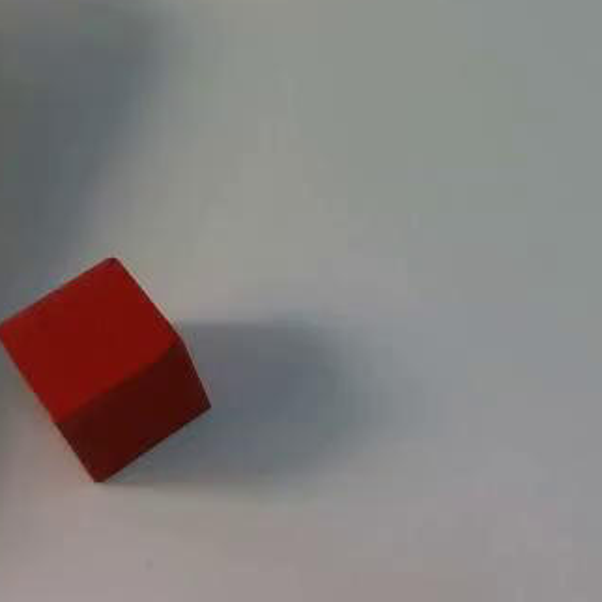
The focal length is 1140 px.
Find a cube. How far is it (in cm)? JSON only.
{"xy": [103, 363], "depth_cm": 39.5}
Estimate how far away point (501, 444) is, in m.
0.424
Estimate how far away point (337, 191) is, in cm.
50.5
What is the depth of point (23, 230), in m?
0.502
